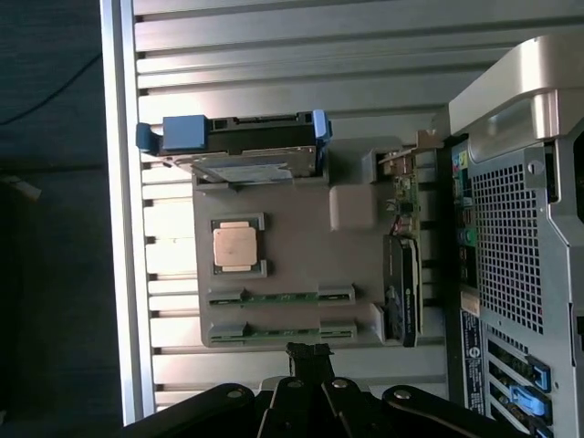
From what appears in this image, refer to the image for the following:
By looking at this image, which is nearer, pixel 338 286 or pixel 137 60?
pixel 338 286

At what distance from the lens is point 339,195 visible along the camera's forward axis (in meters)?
0.23

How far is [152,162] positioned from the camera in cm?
38.9

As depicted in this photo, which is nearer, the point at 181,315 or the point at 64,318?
the point at 181,315

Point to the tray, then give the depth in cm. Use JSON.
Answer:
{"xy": [300, 213], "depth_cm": 36.9}

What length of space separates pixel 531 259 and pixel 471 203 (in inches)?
3.55

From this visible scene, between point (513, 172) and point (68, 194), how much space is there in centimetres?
141.3

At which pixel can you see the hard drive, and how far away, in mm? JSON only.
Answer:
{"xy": [242, 150], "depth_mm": 222}

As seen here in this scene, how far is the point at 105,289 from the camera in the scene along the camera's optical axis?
126.2 centimetres

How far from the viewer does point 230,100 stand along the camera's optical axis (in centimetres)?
38.3

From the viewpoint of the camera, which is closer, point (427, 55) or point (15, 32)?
point (427, 55)

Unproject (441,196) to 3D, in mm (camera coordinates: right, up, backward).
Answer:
(149, 27, -357)

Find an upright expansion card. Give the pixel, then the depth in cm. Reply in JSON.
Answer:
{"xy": [401, 287], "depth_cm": 29.3}

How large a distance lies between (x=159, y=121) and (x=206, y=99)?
57mm

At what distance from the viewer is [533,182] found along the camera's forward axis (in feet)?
0.70

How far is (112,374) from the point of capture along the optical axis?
1252 millimetres

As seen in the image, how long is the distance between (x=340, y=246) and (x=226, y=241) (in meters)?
0.12

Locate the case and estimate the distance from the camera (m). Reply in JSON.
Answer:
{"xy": [519, 237], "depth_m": 0.244}

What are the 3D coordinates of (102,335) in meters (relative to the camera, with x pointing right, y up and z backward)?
(-0.667, -0.396, -1.259)

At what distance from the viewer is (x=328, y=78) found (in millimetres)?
377

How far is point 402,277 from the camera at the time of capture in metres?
0.29

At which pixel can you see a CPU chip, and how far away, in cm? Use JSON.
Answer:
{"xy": [234, 246], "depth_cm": 35.8}
